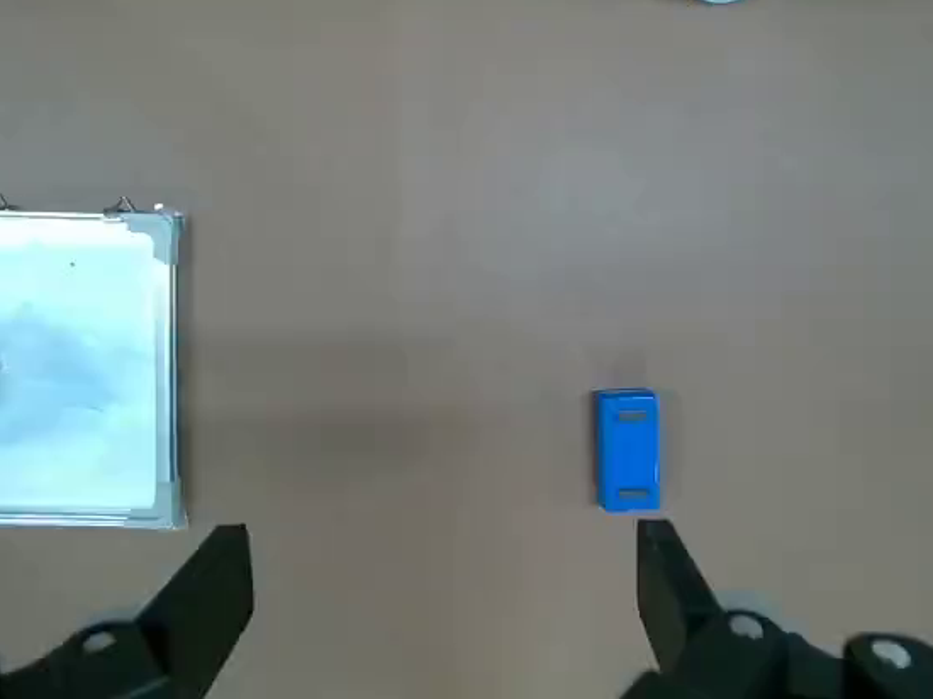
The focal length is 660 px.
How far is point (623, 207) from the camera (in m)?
0.62
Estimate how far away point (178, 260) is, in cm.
61.4
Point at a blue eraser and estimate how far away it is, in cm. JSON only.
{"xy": [628, 414], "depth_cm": 59.5}
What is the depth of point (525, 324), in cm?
62.2
